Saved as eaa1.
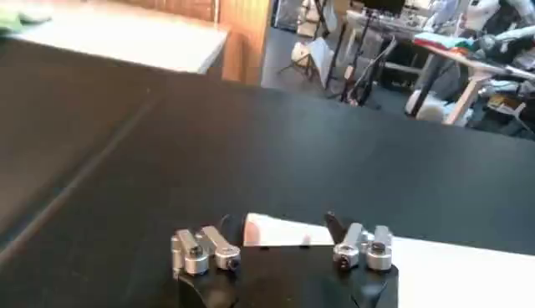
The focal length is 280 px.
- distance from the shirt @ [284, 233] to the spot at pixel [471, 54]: 1.854 metres
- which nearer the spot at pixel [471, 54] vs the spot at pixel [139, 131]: the spot at pixel [139, 131]
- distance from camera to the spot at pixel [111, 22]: 0.755 metres
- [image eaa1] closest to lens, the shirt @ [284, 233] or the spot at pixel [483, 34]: the shirt @ [284, 233]
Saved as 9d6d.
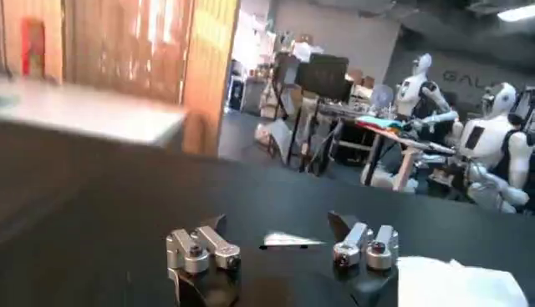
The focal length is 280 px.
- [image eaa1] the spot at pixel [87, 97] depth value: 0.382 metres
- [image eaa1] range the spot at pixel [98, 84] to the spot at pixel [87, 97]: 0.053 metres
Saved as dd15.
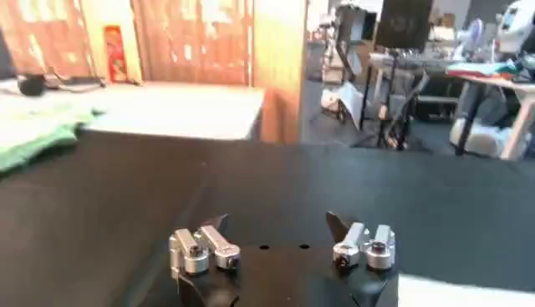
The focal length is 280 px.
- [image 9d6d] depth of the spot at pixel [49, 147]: 0.482 metres
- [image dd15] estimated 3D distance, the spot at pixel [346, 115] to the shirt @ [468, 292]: 3.467 metres
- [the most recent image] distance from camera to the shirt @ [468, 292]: 0.242 metres
